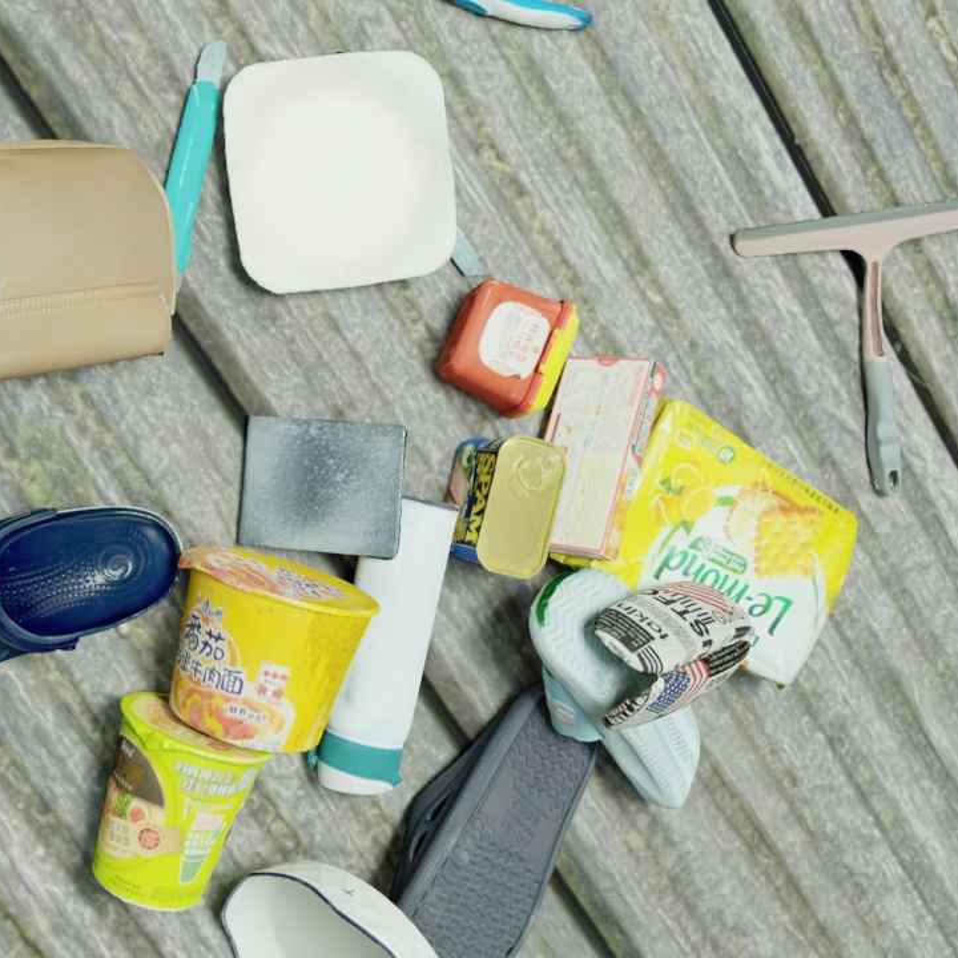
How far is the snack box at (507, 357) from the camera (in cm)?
91.8
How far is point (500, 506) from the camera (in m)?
0.890
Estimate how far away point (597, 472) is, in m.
0.920
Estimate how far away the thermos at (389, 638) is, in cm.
90.6
